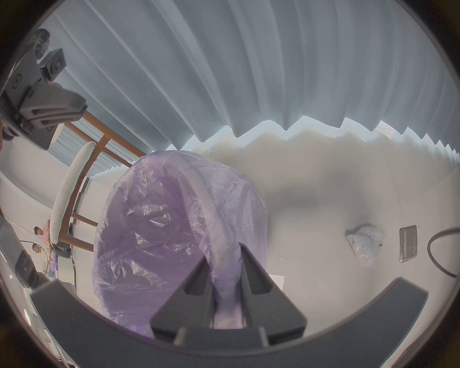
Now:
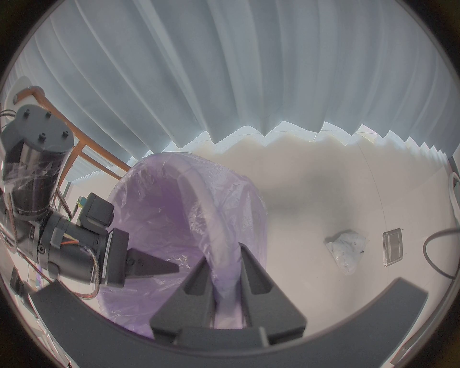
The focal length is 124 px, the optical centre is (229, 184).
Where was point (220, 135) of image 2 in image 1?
[242, 129]
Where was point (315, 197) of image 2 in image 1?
[336, 191]
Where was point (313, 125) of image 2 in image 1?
[334, 121]
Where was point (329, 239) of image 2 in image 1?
[350, 232]
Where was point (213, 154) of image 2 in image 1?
[235, 148]
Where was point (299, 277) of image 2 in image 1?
[319, 269]
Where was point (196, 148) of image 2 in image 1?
[218, 143]
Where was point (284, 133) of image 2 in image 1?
[305, 128]
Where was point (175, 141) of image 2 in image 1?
[198, 135]
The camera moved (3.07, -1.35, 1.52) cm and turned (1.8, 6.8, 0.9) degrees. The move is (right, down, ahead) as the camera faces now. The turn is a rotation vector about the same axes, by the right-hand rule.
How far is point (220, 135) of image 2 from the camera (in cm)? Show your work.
Same point in image 1: (242, 129)
Lens distortion: small
Without the rotation = (242, 129) rotated by (-1.8, -6.8, -0.9) degrees = (226, 134)
Shift in x = 226 - 220 = 6 px, too small to triangulate
Depth by eye ≈ 51.8 cm
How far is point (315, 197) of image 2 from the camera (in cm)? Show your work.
Same point in image 1: (336, 191)
Lens distortion: too large to triangulate
Depth by eye ≈ 35.6 cm
